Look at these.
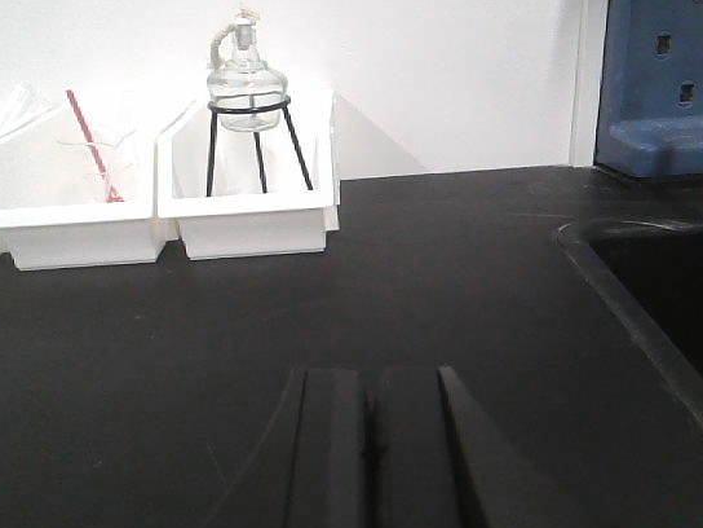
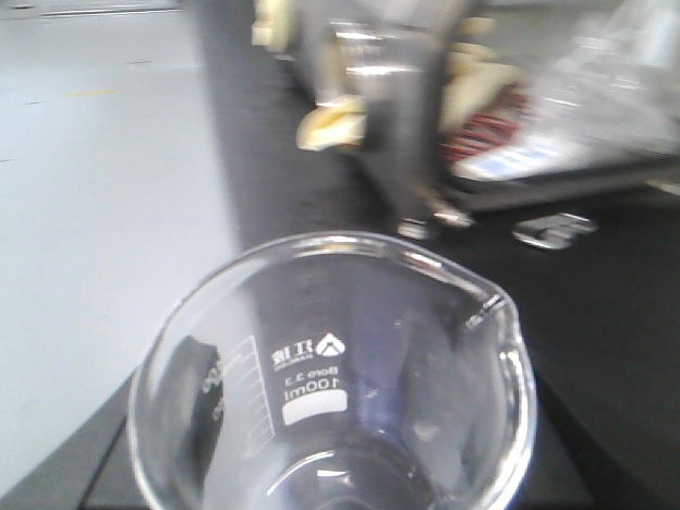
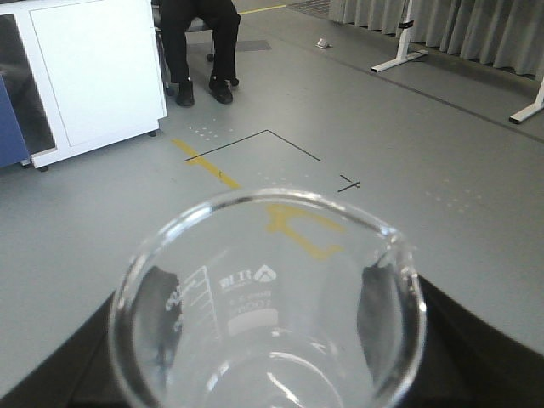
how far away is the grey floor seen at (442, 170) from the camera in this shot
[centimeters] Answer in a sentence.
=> The distance from the camera to the grey floor seen at (442, 170) comes out to 208.0 centimeters.
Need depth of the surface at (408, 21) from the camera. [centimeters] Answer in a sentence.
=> From where the picture was taken, the surface at (408, 21) is about 310.3 centimeters away.
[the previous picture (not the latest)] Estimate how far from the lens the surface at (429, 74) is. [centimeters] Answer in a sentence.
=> The z-distance from the camera to the surface at (429, 74) is 48.8 centimeters.
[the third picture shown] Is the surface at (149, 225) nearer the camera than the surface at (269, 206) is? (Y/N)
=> N
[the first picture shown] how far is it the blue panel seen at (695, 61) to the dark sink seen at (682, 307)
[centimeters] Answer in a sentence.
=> Between the blue panel seen at (695, 61) and the dark sink seen at (682, 307), the distance is 30.2 centimeters.
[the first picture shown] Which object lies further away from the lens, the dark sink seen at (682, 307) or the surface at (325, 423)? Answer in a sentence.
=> From the camera's viewpoint, the farther of the dark sink seen at (682, 307) and the surface at (325, 423) is the dark sink seen at (682, 307).
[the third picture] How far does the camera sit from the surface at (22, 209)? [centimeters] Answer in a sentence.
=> The depth of the surface at (22, 209) is 176.7 centimeters.
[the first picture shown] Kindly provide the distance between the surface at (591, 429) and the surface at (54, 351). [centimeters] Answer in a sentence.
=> The real-world distance between the surface at (591, 429) and the surface at (54, 351) is approximately 37.6 centimeters.
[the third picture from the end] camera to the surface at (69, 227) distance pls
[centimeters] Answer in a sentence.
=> The camera is separated from the surface at (69, 227) by 58.6 centimeters.
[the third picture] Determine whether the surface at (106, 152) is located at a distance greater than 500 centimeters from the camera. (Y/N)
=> N
